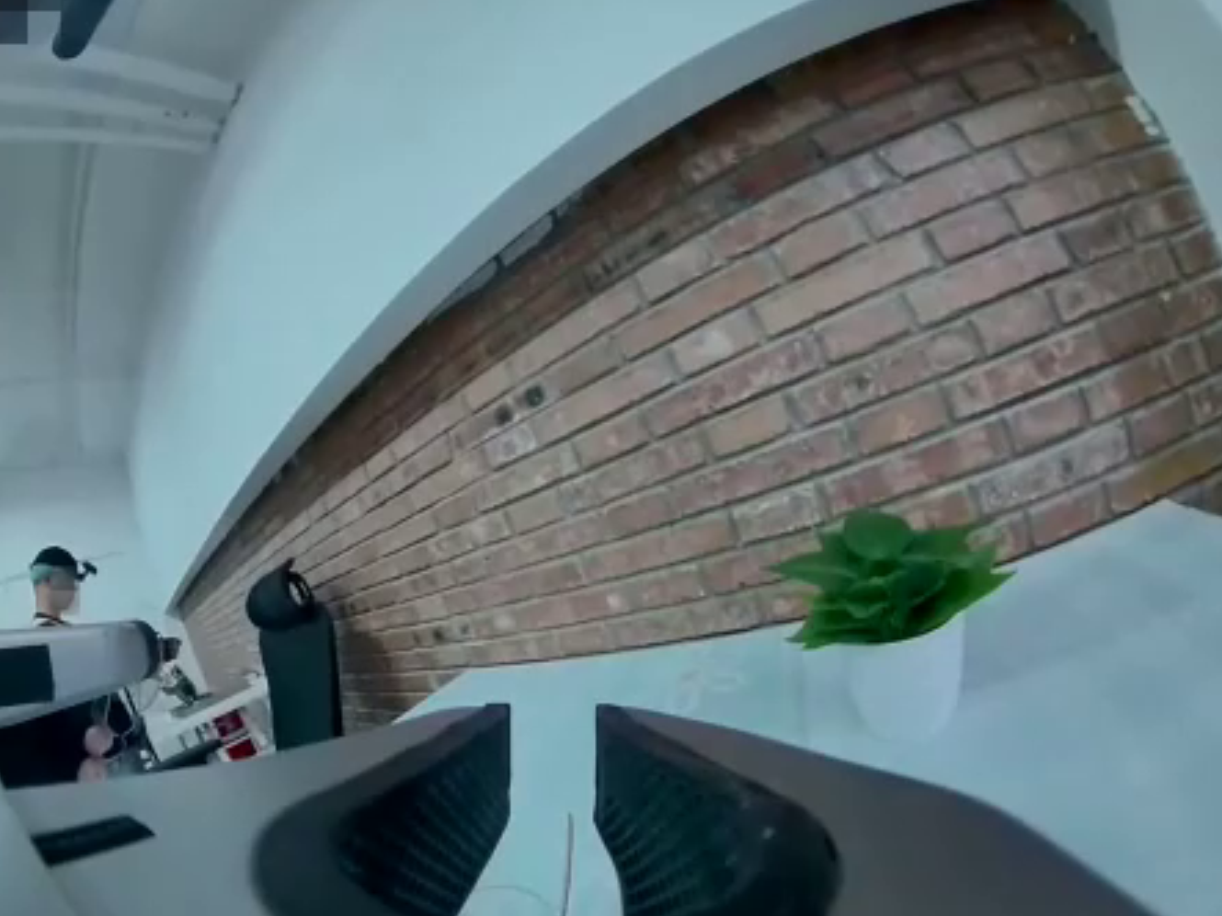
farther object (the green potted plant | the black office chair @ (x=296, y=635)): The black office chair.
